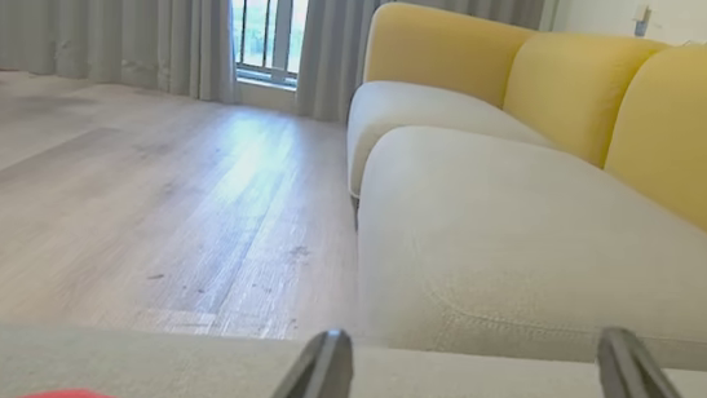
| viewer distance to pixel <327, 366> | 0.1 m |
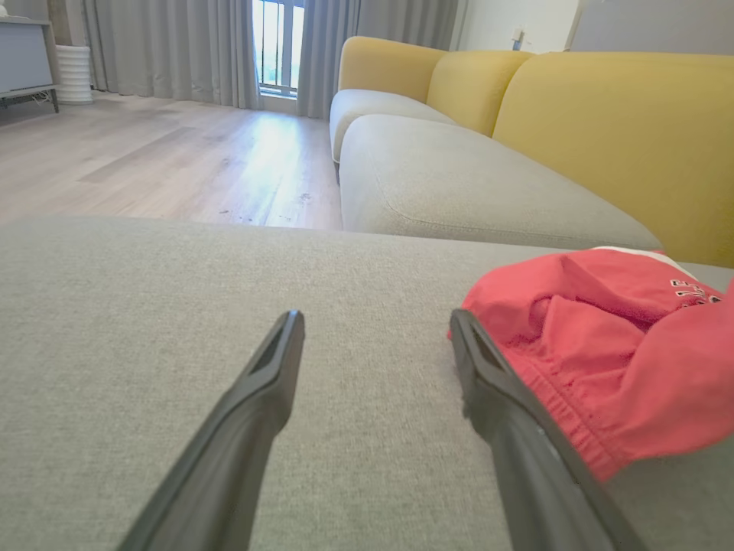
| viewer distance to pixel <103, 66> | 3.1 m |
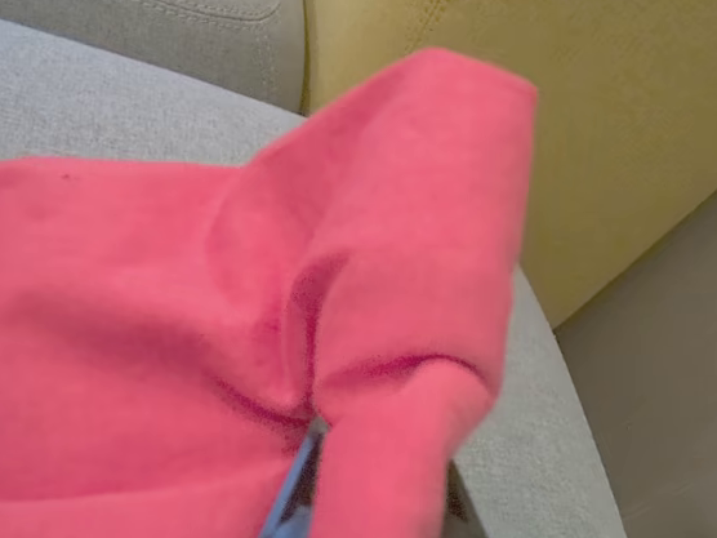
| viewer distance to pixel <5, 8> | 0.4 m |
